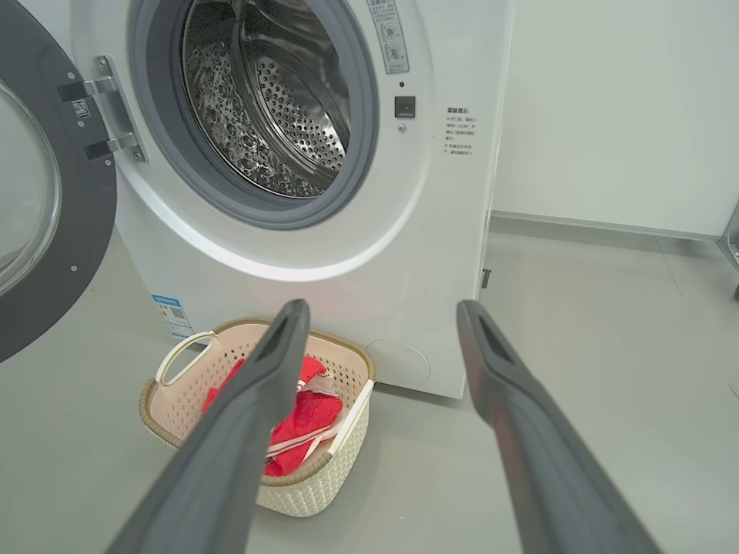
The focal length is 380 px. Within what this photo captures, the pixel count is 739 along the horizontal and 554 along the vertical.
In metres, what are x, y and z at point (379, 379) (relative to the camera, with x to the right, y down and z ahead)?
(0.014, 0.161, 0.592)

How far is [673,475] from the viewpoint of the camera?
19.19 inches

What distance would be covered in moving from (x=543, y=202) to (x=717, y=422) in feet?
1.86

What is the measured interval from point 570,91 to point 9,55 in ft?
2.91

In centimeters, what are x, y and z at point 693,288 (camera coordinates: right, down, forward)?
(69.9, 2.6, 80.2)

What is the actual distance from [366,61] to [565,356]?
1.905ft

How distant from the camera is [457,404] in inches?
23.23

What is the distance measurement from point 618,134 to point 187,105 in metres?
0.82

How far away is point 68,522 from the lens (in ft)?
1.52

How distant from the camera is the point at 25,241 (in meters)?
0.39

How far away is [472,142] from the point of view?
0.34m

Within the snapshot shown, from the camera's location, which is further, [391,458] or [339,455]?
[391,458]

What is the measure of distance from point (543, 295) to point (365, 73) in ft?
2.07

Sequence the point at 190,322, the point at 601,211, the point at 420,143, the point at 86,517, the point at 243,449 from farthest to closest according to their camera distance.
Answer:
the point at 601,211 > the point at 190,322 > the point at 86,517 > the point at 420,143 > the point at 243,449

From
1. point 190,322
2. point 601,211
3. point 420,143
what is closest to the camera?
point 420,143

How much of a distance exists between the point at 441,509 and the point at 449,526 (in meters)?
0.02

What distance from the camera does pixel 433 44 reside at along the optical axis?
0.31 m

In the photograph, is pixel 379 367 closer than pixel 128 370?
Yes

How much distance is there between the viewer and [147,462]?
0.53 m

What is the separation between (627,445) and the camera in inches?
20.72

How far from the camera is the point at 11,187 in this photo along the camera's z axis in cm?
37.0

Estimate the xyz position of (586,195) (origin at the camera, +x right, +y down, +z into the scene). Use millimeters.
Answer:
(509, -191, 889)

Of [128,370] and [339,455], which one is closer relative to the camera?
[339,455]
